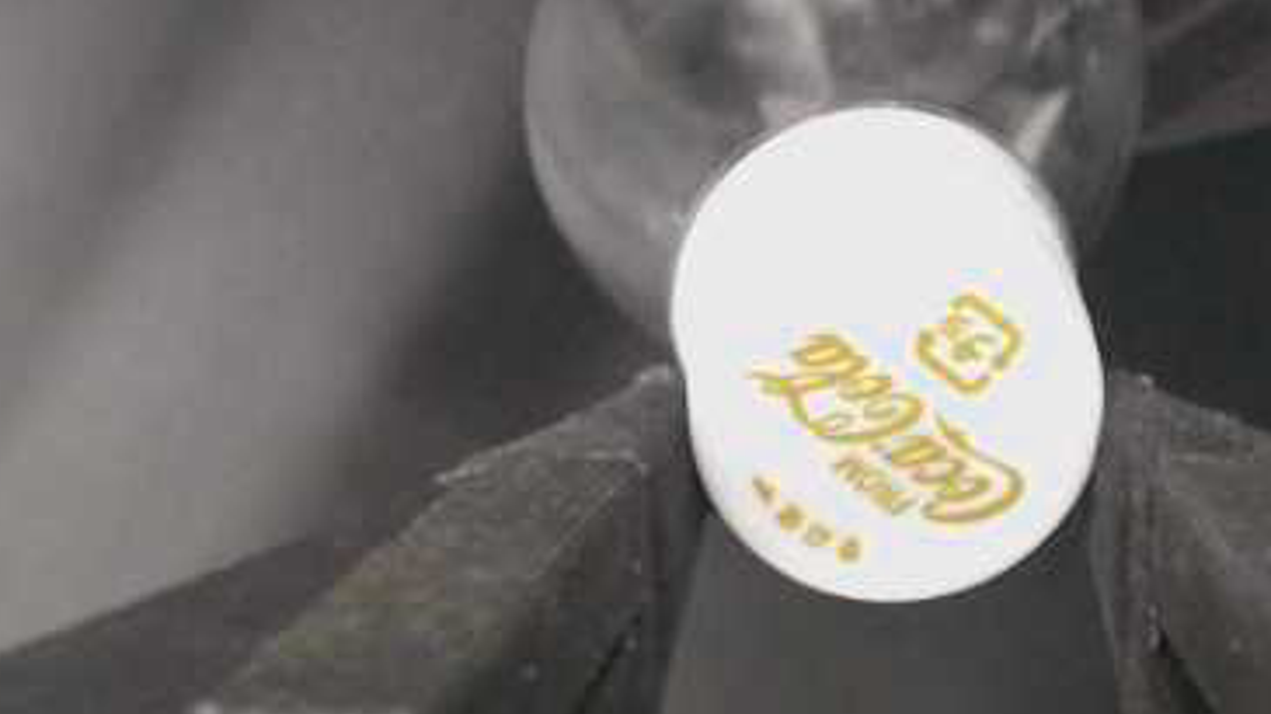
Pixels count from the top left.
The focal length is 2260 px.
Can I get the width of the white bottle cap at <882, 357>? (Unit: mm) Around 28 millimeters.
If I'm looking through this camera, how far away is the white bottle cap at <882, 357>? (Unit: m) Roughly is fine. Around 0.15 meters.
